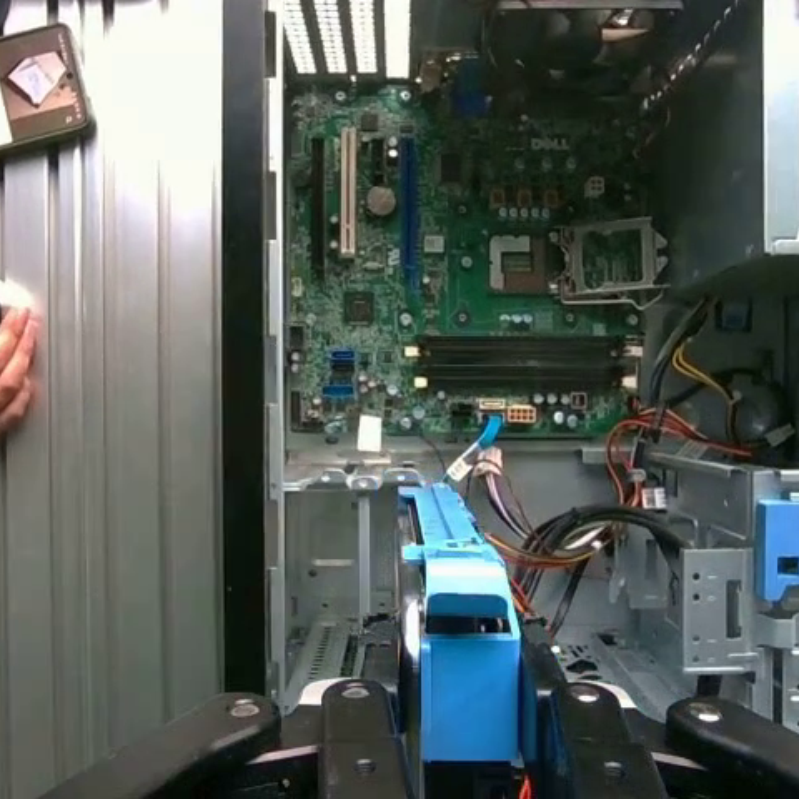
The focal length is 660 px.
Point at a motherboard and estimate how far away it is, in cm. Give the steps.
Location: (473, 250)
Endpoints: (470, 434), (475, 111)
Size in pixels = sqrt((475 - 470)**2 + (434 - 111)**2) = 323 px
Actual size ~ 22.4 cm
Distance from the camera = focal length * actual size / size in pixels = 660 * 22.4 / 323 = 45.8 cm
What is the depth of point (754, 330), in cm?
46.7
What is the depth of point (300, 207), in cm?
45.4
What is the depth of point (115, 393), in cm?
47.2
